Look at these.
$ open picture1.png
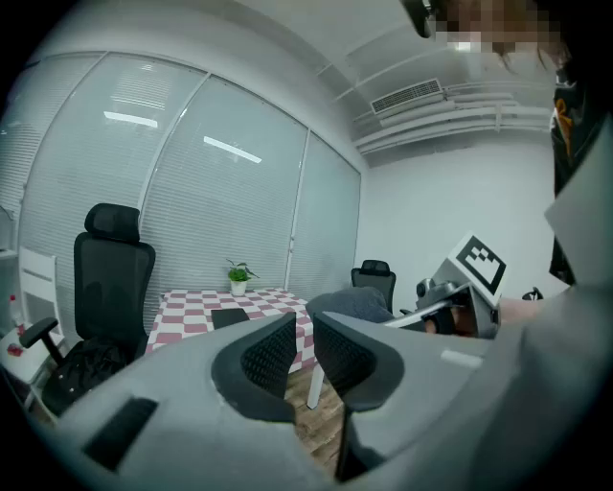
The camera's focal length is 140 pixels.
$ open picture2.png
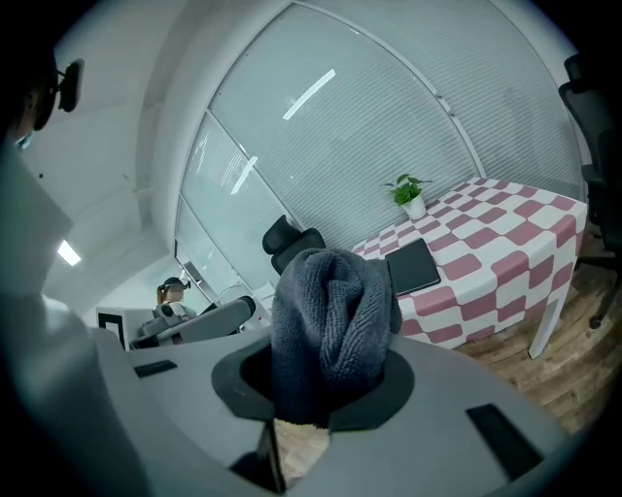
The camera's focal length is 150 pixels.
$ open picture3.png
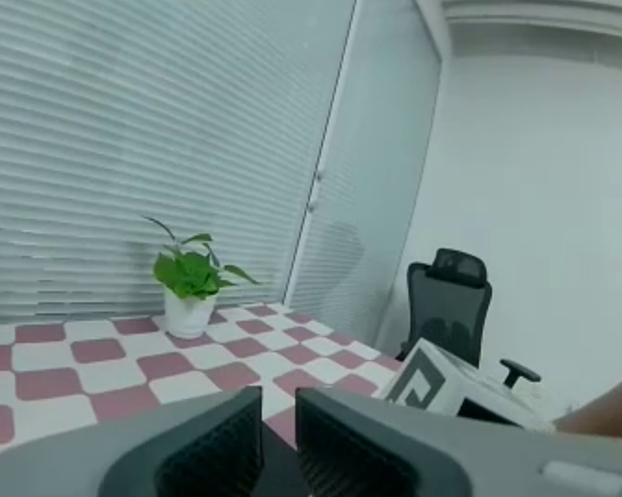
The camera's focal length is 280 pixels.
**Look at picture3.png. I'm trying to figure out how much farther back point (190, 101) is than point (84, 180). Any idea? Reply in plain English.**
The difference in camera distance, point (190, 101) minus point (84, 180), is 0.12 m.

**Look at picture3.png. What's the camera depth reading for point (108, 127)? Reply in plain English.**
Point (108, 127) is at a depth of 0.42 m.

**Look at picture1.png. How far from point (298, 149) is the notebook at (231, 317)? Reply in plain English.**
The Euclidean distance from the notebook at (231, 317) to point (298, 149) measures 1.47 m.

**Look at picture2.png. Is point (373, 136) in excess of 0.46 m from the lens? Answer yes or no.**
Yes

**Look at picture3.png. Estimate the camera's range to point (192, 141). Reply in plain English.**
Point (192, 141) is at a depth of 0.56 m.

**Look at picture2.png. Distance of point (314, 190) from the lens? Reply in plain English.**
The camera is separated from point (314, 190) by 0.87 m.

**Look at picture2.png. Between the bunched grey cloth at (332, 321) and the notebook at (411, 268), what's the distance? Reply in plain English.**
Taking depth into account, the bunched grey cloth at (332, 321) and the notebook at (411, 268) are 0.40 m apart.

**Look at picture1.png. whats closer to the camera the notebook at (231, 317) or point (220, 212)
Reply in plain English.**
Of the notebook at (231, 317) and point (220, 212), the shallower in depth is the notebook at (231, 317).

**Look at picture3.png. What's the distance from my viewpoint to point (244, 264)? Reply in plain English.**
From the look of it, point (244, 264) is 0.77 m from the camera.

